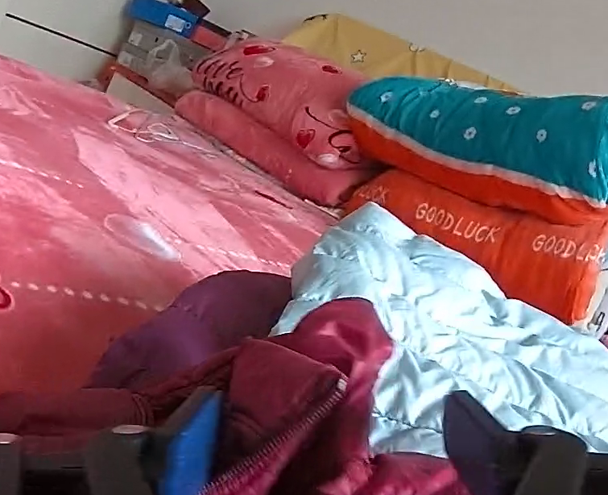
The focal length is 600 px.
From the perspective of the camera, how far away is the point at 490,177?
1.00m

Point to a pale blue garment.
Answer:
[452, 312]

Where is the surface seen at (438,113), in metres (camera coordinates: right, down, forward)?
(0.251, -0.256, 1.089)

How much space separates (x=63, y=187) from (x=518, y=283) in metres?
0.73

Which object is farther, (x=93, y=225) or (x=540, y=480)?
(x=93, y=225)

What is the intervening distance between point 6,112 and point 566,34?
1461 mm

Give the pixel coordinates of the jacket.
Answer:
[283,441]

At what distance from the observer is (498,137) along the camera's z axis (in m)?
0.99

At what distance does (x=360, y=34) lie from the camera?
1.84m

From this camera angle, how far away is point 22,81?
0.99 meters

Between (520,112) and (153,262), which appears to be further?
(520,112)

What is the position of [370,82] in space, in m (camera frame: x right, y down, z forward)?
(0.142, -0.366, 1.282)

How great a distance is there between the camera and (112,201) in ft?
1.97

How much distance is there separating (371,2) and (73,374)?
1860 millimetres

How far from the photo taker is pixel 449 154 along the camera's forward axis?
1.06 meters

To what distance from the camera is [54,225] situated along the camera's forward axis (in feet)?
1.55

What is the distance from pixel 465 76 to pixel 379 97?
0.55m

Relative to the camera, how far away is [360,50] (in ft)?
5.93
